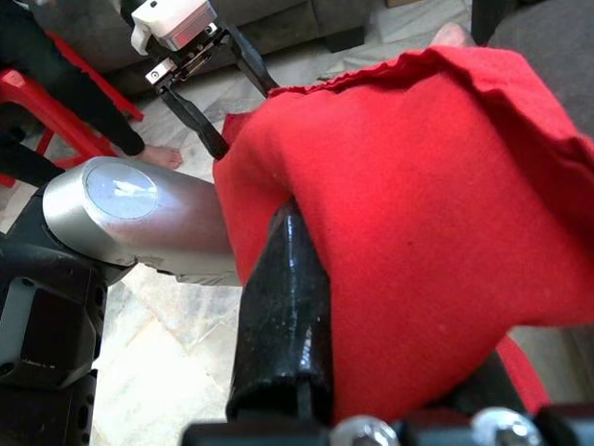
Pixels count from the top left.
Subtracting the depth of the spot at pixel <495, 134> from that of the spot at pixel <99, 220> gives 184 mm.
Seen from the camera, the spot at pixel <194, 350> lies further off than the spot at pixel <43, 307> by about 679 mm.
In the depth comparison of the spot at pixel <43, 241> and the spot at pixel <187, 382>, the closer one is the spot at pixel <43, 241>.
The camera is separated from the spot at pixel <94, 388> by 239 mm.
